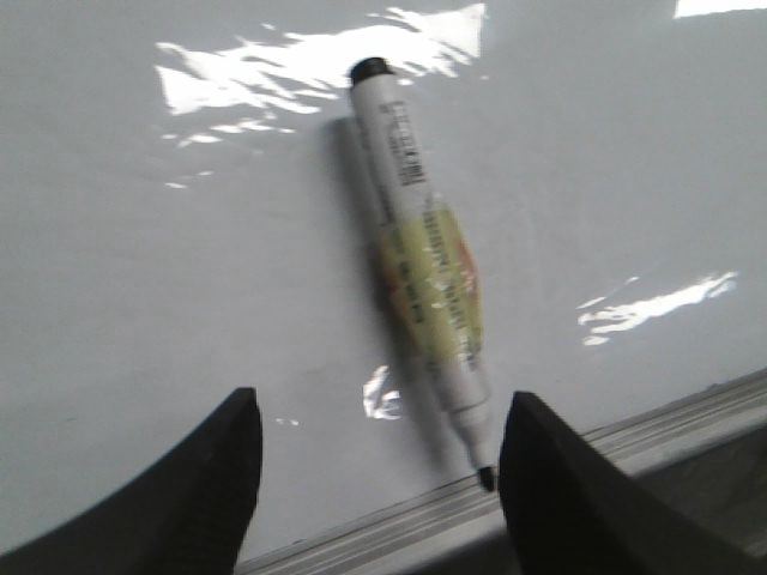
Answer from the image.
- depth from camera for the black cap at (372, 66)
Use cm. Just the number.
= 17.4
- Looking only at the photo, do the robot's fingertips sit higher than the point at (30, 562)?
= yes
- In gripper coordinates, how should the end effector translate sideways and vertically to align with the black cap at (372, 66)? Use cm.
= left by 0.2 / up by 6.5
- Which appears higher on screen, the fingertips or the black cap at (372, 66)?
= the black cap at (372, 66)
